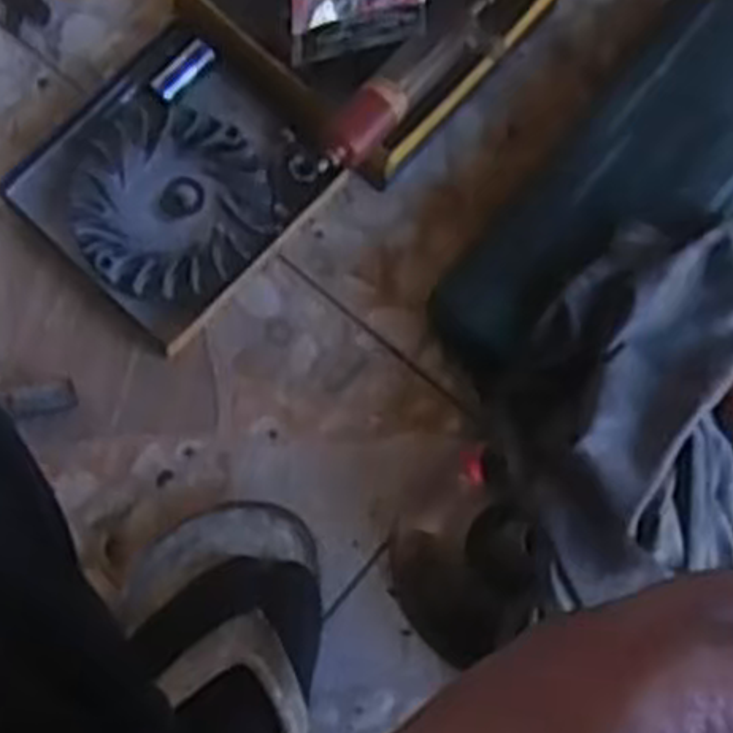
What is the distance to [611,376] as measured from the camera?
646 mm

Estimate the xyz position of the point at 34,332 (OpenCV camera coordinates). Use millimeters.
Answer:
(-194, -20, 714)

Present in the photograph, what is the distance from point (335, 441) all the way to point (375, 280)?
100mm

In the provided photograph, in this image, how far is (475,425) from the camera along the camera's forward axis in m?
0.723

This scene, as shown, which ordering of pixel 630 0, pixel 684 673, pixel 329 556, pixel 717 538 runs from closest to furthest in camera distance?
pixel 684 673 → pixel 717 538 → pixel 329 556 → pixel 630 0

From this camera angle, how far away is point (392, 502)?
2.341ft

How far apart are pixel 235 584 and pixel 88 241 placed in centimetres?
21.4

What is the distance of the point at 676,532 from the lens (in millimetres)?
616

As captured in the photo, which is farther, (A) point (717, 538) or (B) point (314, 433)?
(B) point (314, 433)

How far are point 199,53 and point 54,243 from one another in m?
0.142

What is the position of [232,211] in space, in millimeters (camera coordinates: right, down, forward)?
(-79, -91, 726)

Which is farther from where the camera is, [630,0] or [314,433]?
[630,0]

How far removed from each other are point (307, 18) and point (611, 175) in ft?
0.649

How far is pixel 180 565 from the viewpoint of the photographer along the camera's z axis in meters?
0.665

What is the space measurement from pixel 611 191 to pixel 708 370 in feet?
0.383

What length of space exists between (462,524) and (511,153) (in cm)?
22.6

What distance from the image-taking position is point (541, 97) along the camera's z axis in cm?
77.4

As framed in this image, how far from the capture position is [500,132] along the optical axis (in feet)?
2.521

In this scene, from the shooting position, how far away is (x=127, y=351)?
2.344ft

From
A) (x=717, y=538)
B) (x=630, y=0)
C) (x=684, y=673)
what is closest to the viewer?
(x=684, y=673)

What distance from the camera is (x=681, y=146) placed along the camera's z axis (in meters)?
0.719

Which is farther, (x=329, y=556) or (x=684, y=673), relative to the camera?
(x=329, y=556)

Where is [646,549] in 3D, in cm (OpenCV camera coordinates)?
(13.4, 8.9, 61.3)
